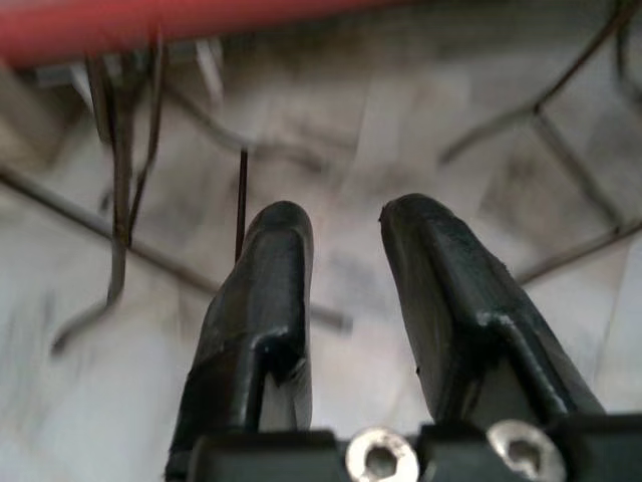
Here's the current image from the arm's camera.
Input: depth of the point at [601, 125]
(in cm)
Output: approximately 86.8 cm
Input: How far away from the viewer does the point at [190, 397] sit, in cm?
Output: approximately 6.8 cm
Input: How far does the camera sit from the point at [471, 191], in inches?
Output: approximately 33.5 in
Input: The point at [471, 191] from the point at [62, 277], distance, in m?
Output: approximately 0.917 m
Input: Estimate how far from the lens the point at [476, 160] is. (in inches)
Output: approximately 34.1 in
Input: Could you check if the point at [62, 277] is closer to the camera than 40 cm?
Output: no
